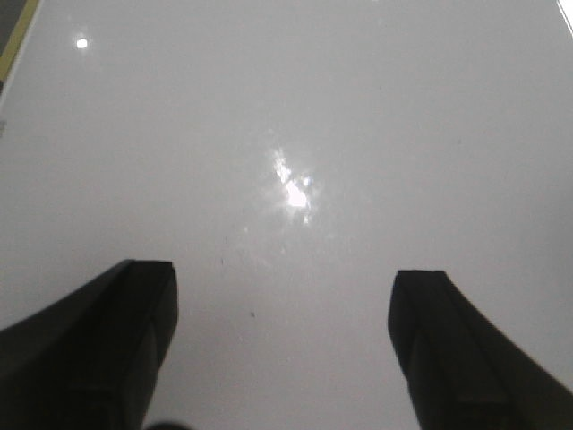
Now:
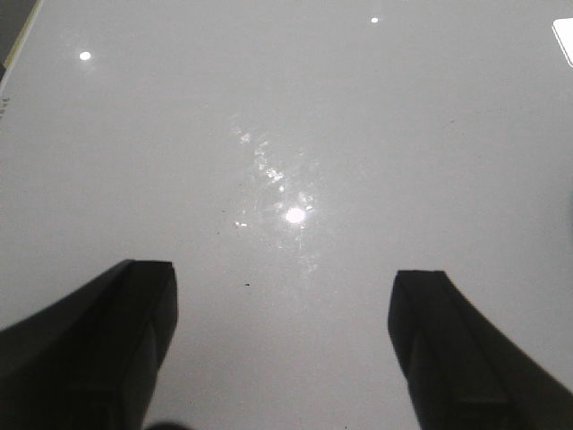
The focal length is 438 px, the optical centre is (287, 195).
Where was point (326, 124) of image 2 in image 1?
[329, 123]
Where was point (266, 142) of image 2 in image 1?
[269, 144]
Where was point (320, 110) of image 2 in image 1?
[322, 109]
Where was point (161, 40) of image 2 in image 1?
[159, 35]
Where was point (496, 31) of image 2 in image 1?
[503, 19]
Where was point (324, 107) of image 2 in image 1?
[327, 105]
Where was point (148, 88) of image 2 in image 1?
[148, 87]
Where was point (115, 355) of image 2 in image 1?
on the gripper
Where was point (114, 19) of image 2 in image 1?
[109, 11]
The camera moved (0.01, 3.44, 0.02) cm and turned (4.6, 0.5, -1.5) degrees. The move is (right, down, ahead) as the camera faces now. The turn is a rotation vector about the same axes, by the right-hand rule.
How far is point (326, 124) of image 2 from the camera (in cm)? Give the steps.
Match in image 1: (329, 123)
Lens distortion: small
Corrected for the turn = (329, 123) rotated by (-4.6, -0.5, 1.5) degrees = (326, 160)
Parallax in y = 160 − 124 = 36 px
Pixels from centre = 160 − 195 = -35 px
Depth = (focal length × move down − pixels from centre × move ahead) / parallax = (438 × 3.44 − (-35) × 0.02) / 36 = (1506.72 − (-0.7)) / 36 = 1507.42 / 36 = 41.9 cm
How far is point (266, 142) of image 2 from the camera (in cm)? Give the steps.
Match in image 1: (269, 144)
Lens distortion: small
Corrected for the turn = (269, 144) rotated by (-4.6, -0.5, 1.5) degrees = (266, 179)
Parallax in y = 179 − 142 = 37 px
Pixels from centre = 179 − 195 = -16 px
Depth = (focal length × move down − pixels from centre × move ahead) / parallax = (438 × 3.44 − (-16) × 0.02) / 37 = (1506.72 − (-0.32)) / 37 = 1507.04 / 37 = 40.7 cm
